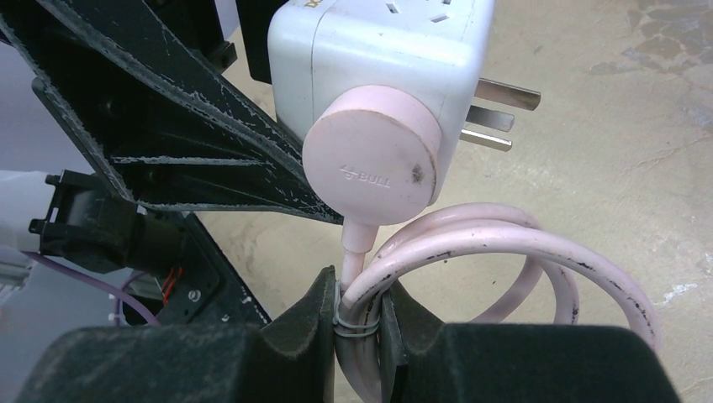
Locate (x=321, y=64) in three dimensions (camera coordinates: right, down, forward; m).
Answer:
(-0.011, -0.037, 0.095)

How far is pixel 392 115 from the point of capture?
0.085m

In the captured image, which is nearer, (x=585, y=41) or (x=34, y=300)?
(x=585, y=41)

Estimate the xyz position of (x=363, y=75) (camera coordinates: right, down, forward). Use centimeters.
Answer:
(0.0, -3.4, 9.4)

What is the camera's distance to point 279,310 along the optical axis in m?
0.366

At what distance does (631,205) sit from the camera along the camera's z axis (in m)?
0.265

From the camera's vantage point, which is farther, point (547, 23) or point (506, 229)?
point (547, 23)

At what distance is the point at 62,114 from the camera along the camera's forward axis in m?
0.098

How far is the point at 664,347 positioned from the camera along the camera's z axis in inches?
8.99

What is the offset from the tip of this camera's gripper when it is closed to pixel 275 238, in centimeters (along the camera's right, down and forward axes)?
(-9.5, 0.9, 25.5)

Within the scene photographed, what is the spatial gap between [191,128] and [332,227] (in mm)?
265

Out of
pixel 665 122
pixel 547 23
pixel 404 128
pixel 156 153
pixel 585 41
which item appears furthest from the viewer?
pixel 547 23

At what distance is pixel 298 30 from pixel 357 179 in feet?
0.136

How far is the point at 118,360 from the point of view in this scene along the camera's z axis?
0.031 m

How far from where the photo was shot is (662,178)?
0.262 meters

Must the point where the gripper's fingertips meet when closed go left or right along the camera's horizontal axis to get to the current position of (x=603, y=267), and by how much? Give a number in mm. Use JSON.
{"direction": "right", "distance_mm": 65}

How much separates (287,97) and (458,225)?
6.1cm

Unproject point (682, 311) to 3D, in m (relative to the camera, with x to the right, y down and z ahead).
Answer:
(0.204, 0.067, 0.231)

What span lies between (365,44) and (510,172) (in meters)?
0.256

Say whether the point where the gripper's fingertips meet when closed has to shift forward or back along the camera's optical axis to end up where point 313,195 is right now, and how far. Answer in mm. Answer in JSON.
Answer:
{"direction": "back", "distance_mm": 27}

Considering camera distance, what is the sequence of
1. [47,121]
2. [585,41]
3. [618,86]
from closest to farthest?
[618,86], [585,41], [47,121]

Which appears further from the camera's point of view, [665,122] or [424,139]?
[665,122]

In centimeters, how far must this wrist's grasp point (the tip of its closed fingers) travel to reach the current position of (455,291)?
17.4

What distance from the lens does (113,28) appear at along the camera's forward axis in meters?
0.083

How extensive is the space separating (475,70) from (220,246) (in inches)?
16.08

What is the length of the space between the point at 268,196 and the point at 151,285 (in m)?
0.386

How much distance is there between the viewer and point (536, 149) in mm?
311
